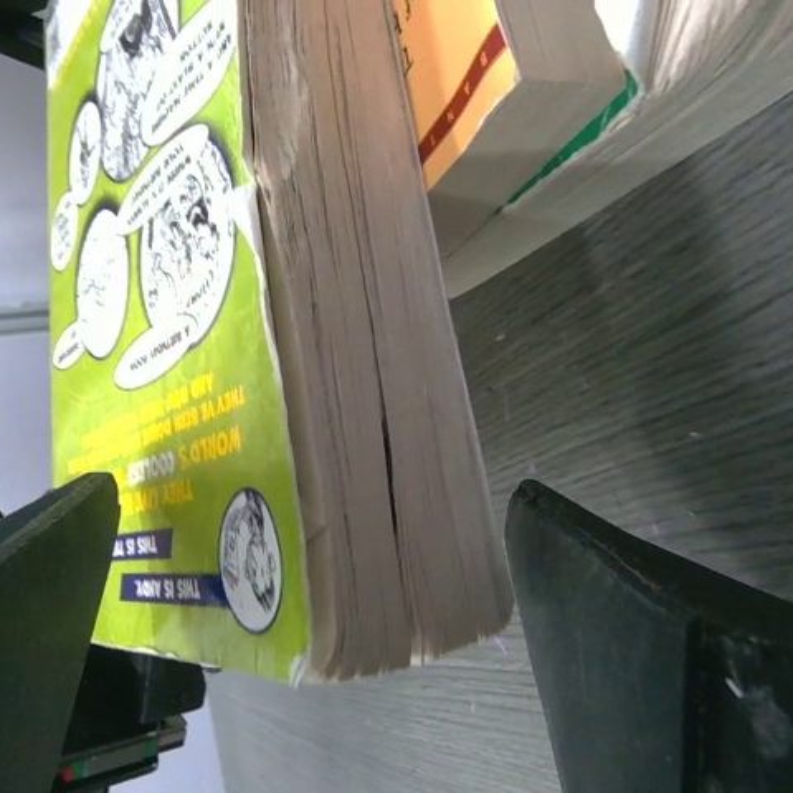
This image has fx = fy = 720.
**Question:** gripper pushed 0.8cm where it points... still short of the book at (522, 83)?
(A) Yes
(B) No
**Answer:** (A)

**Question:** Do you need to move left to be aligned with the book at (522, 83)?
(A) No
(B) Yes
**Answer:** (A)

